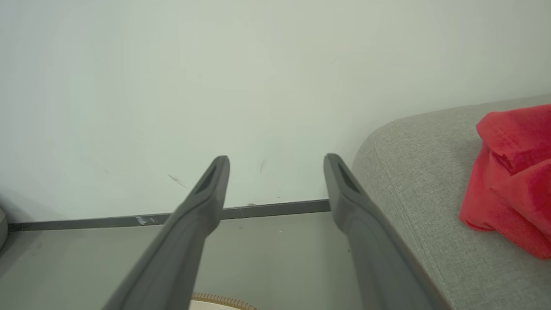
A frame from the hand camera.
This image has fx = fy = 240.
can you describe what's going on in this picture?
two grey gripper fingers reach into view over a grey floor, with a plain pale wall behind them. on the right there's a piece of upholstered furniture with a crumpled bit of cloth on it. the edge of something round and woven-looking peeks in at the bottom.
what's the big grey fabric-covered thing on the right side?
looks like part of a sofa
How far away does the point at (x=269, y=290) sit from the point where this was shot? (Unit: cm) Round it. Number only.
53
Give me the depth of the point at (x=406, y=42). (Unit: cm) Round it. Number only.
41
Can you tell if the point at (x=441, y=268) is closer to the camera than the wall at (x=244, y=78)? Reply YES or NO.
YES
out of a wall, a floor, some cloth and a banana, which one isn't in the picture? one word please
banana
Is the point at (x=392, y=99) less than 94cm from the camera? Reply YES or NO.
YES
